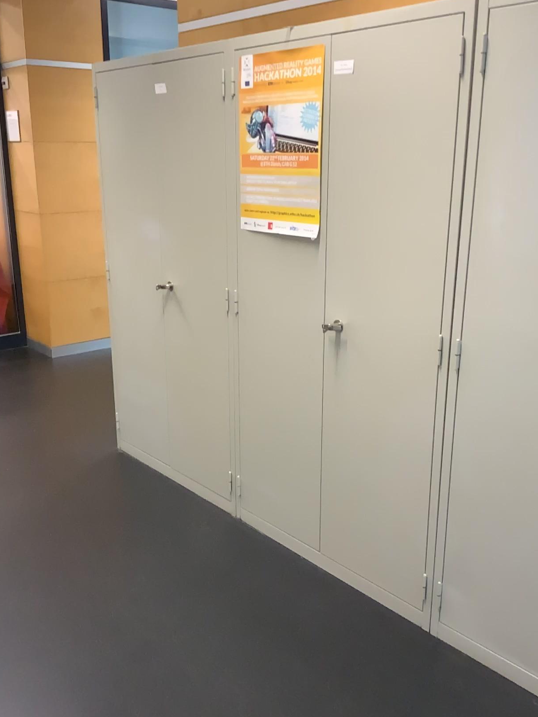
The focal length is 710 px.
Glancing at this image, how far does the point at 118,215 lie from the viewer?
3332 mm

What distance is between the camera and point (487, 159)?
6.11 feet

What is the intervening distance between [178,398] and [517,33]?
2065mm

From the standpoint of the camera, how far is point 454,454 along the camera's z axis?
214cm

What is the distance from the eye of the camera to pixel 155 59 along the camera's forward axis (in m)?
2.87

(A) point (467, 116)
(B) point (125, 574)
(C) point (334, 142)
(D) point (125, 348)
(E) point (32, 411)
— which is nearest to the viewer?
(A) point (467, 116)

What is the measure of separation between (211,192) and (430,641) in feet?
5.87

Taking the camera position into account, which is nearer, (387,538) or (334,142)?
(334,142)

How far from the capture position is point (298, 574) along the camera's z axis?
265cm

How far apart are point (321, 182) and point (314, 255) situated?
0.80 feet

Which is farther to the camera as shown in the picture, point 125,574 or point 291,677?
point 125,574

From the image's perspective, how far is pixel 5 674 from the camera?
2.12 meters

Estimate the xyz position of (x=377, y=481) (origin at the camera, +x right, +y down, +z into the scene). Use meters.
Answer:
(0.37, 0.41, 2.39)

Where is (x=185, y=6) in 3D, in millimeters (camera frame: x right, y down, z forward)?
(-419, -1756, 3520)

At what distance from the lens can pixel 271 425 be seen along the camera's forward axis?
2.76 meters

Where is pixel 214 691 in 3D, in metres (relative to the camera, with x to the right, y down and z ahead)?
(-0.16, 0.97, 2.06)

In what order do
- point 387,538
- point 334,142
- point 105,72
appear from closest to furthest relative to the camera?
point 334,142 → point 387,538 → point 105,72

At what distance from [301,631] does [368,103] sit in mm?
1681

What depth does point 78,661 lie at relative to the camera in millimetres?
2177

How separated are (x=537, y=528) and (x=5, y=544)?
2009 millimetres

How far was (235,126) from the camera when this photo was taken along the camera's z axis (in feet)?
8.51

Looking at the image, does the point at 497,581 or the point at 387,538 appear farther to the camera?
the point at 387,538

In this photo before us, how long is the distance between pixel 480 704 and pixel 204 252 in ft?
6.11
